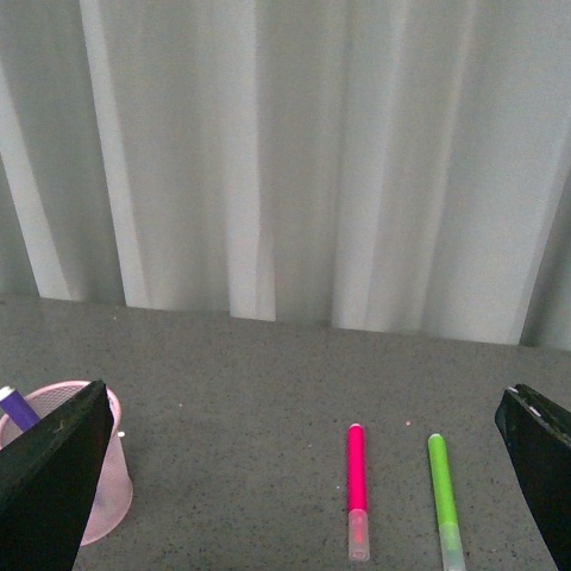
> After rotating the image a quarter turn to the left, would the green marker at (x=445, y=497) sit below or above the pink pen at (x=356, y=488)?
above
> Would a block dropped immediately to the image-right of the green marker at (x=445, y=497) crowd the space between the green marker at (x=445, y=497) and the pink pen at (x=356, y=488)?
no
